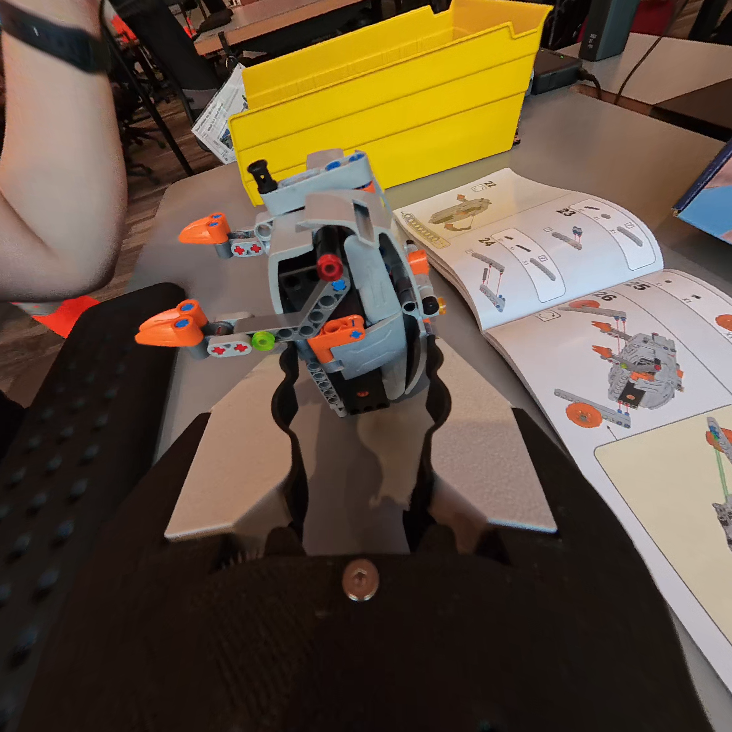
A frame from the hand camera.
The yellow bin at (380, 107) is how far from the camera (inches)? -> 10.9
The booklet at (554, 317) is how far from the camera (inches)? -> 7.3
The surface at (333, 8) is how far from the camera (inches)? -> 42.7
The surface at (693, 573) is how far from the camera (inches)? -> 4.5
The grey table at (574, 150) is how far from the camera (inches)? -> 12.1
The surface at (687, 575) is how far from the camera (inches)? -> 4.5
